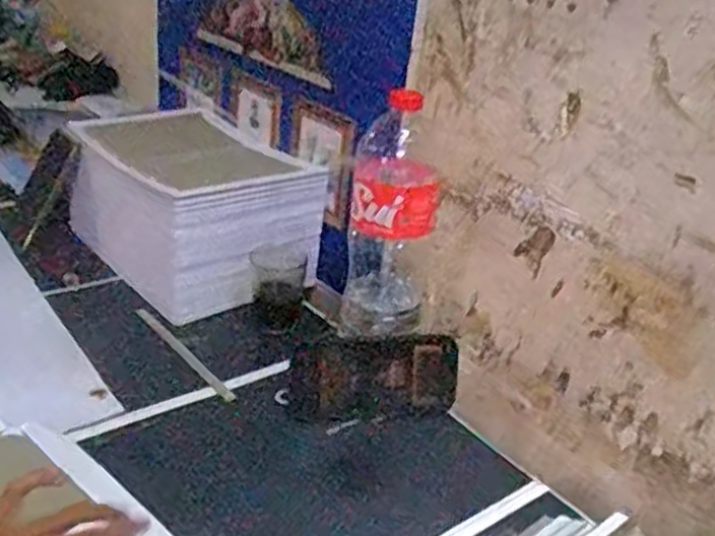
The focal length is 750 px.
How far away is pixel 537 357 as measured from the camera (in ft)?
2.488

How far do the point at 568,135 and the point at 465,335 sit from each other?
0.252 meters

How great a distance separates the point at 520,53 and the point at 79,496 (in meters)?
0.531

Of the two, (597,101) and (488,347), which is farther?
(488,347)

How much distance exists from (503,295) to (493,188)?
0.113 m

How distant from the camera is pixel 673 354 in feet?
2.131

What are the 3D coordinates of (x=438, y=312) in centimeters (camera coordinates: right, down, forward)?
(9.1, 5.0, 84.1)

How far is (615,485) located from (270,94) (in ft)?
2.127

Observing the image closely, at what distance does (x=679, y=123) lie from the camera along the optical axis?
59.6 centimetres

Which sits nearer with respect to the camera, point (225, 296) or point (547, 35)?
point (547, 35)

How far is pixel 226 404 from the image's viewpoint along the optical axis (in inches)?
29.97

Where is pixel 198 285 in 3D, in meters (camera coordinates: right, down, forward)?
(-0.191, 0.021, 0.895)

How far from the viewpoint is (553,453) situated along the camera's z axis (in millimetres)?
773

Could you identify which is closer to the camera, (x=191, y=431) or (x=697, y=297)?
(x=697, y=297)

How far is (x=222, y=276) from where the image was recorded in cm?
90.7

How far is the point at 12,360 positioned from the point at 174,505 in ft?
0.838

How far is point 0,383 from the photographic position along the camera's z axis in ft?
2.489

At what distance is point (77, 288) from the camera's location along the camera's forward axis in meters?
0.960

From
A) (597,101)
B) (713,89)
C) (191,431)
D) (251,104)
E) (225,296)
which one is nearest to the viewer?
(713,89)

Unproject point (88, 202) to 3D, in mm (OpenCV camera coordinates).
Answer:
(-365, -89, 1014)

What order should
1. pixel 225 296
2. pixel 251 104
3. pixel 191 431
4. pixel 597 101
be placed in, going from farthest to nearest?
pixel 251 104 > pixel 225 296 > pixel 191 431 > pixel 597 101

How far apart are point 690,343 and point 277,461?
395 millimetres

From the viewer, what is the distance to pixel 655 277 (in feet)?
2.114
